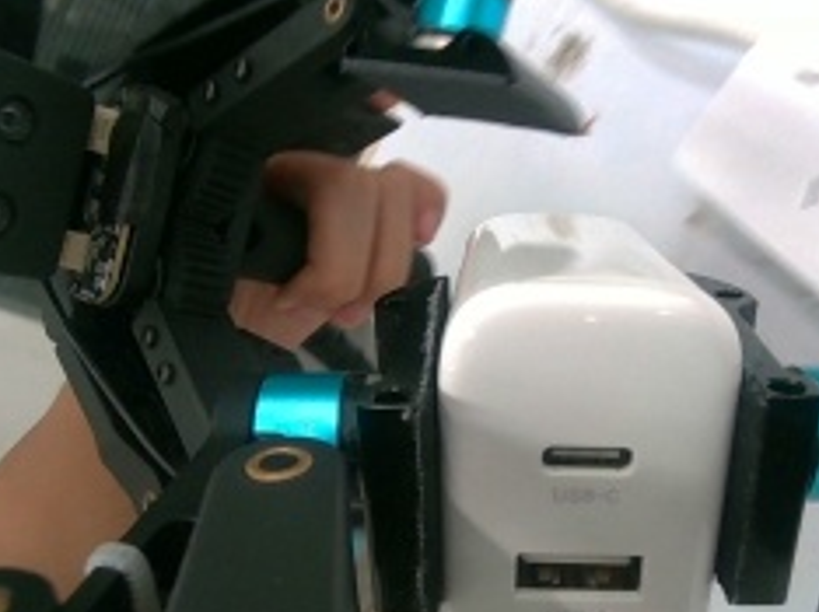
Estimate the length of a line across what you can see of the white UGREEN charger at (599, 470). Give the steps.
True span ≈ 3.2 cm
Edges: (446, 451), (721, 486)
Apparent span = √((721 − 446)² + (486 − 451)²) = 277 px
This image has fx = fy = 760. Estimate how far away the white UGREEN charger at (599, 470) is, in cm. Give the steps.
Distance from the camera = focal length × true span / apparent span = 760 × 3.2 / 277 = 8.8 cm
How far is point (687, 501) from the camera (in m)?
0.087
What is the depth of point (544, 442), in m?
0.084
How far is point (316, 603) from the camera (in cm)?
5.7
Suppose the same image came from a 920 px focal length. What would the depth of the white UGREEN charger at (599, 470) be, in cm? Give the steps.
Distance from the camera = focal length × true span / apparent span = 920 × 3.2 / 277 = 10.6 cm
